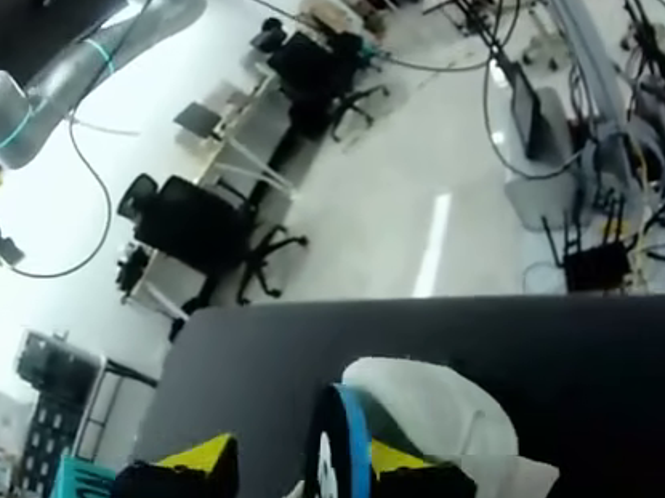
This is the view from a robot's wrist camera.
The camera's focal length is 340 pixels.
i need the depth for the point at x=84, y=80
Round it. 39cm.
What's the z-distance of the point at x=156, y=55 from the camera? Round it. 283cm.
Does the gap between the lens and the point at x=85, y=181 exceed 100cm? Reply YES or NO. YES.
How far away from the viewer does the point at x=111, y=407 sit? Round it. 218cm.
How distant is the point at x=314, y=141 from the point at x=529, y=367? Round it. 330cm.
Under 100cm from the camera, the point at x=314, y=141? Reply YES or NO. NO.
